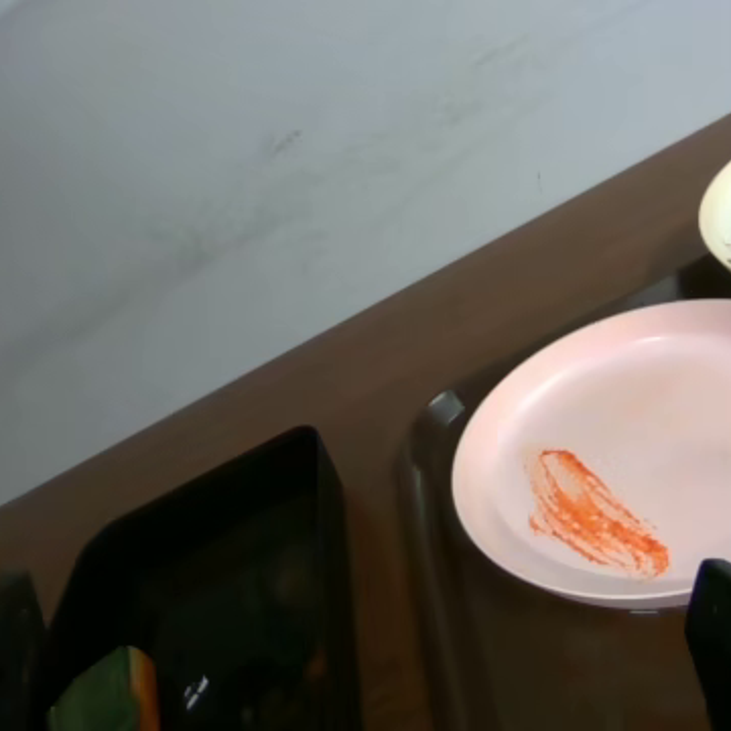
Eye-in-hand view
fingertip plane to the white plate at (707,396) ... 21.6 centimetres
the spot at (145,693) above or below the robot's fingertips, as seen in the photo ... below
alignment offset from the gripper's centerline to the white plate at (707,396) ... right: 16.8 centimetres / down: 8.4 centimetres
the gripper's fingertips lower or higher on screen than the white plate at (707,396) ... lower
